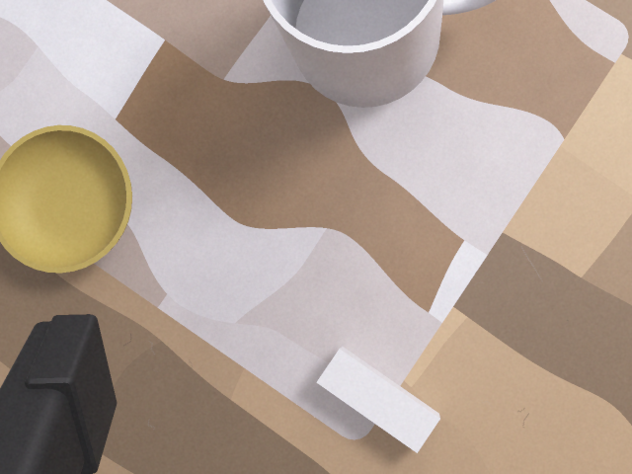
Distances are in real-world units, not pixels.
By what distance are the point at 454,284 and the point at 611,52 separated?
15.3 centimetres

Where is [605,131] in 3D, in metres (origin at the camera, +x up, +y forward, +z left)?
(0.057, 0.445, -0.158)

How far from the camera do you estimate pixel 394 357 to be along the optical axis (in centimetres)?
45.1

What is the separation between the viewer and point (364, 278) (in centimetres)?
45.6

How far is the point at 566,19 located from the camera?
451 millimetres

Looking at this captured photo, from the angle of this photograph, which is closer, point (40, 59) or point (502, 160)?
point (502, 160)

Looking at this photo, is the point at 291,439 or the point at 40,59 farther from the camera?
the point at 40,59

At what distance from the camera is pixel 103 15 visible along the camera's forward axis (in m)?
0.482

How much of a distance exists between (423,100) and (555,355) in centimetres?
15.7

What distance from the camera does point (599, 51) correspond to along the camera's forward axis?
0.448 metres

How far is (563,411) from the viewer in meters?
0.439

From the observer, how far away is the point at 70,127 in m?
0.459

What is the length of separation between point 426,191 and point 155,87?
0.165m

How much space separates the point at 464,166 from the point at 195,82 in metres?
0.159

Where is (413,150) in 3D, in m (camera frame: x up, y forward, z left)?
(0.048, 0.457, -0.054)

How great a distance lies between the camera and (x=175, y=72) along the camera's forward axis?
47.5cm
